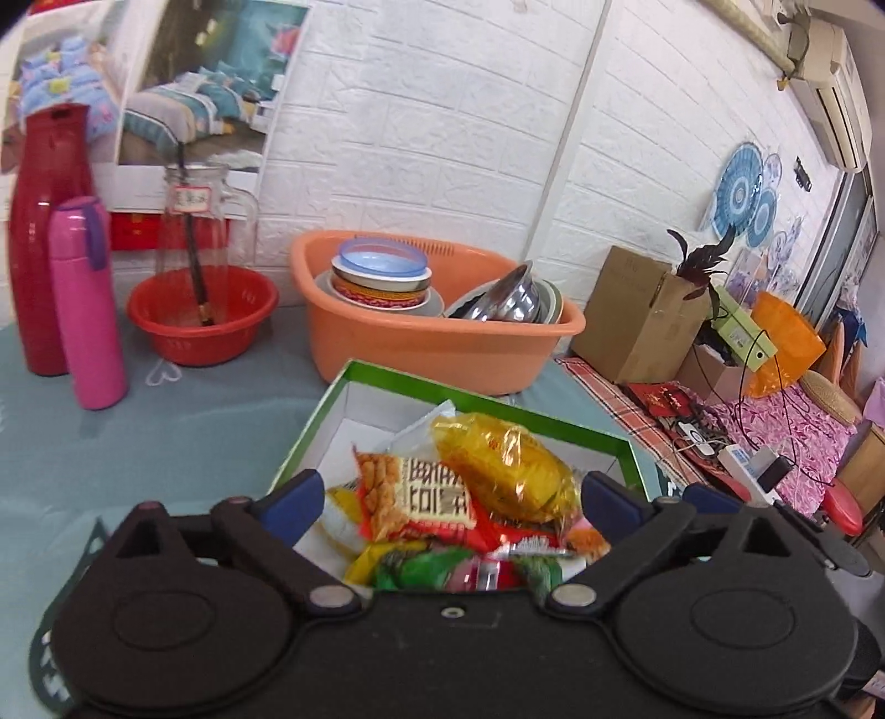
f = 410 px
[request] I need the actual distance from the red bowl at (204, 345) to the crinkly yellow packet at (504, 465), not the on-screen one. Roughly is fine.
[reply] Approximately 12 inches.
[request] I need the actual distance from the orange-and-white packet at (421, 493) to the counter at (183, 437), not the on-screen one. Roughly is fine.
[reply] Approximately 9 inches.
[request] More than 1 inch wide: is that true of the crinkly yellow packet at (504, 465)? Answer yes or no.
[reply] Yes.
[request] i need the depth for the orange-and-white packet at (421, 493)
Roughly is fine.
[reply] Approximately 10 inches.
[request] Estimate the physical length of the crinkly yellow packet at (504, 465) from the picture. Roughly is fine.
[reply] Approximately 4 inches.
